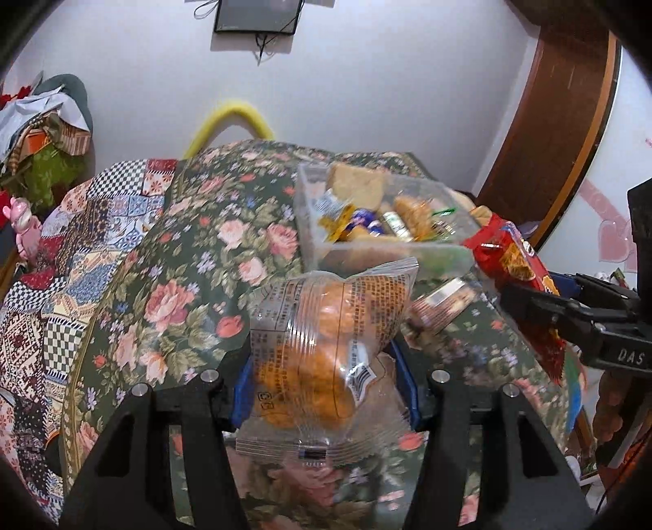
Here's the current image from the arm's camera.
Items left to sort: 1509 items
Prompt: Is the spot at pixel (197, 244) more distant from the camera than 40 cm? Reply YES or NO.
Response: NO

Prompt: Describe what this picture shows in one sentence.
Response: A black gripper holds a clear printed plastic package of orange-brown food above a table with a floral cloth, with a plastic container of snacks and a second gripper holding a red packet nearby.

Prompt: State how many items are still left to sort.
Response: 1509 items

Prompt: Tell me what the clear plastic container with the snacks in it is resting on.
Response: The container is on the table covered with a floral cloth.

Prompt: Between the floral tablecloth seen at (195, 260) and the spot at pixel (452, 97), which is at greater depth?
Response: the spot at pixel (452, 97)

Prompt: Which is farther from the spot the photo was taken from, the spot at pixel (317, 235) or the spot at pixel (336, 93)?
Response: the spot at pixel (336, 93)

